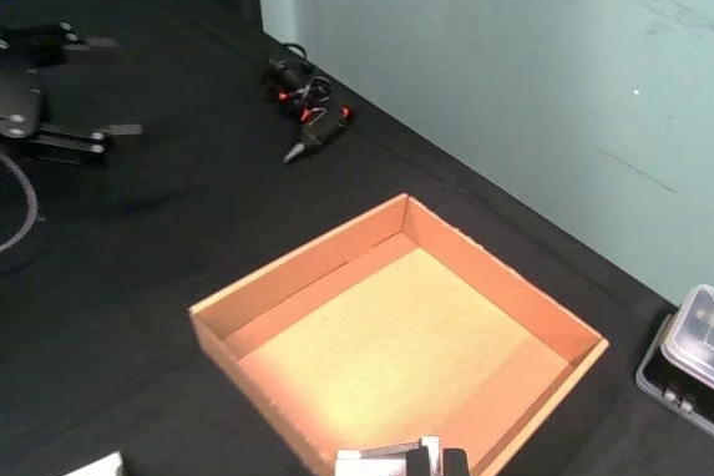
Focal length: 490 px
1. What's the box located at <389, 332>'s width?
Approximately 7.9 in.
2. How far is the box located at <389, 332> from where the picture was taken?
The box located at <389, 332> sits about 14.5 in away.
